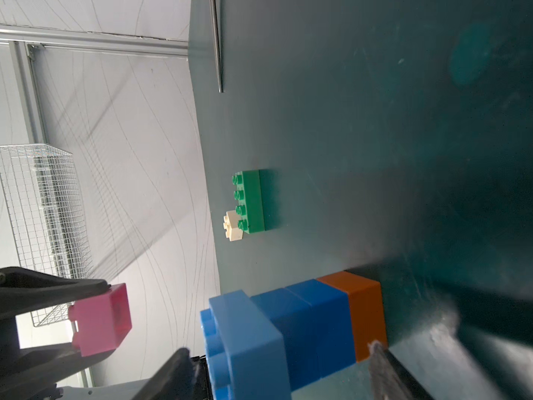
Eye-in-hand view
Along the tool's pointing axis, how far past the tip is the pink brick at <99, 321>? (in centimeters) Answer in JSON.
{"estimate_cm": 5.9}
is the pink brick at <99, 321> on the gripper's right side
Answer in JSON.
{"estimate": false}
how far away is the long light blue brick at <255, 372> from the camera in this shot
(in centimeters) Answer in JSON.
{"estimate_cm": 8.0}
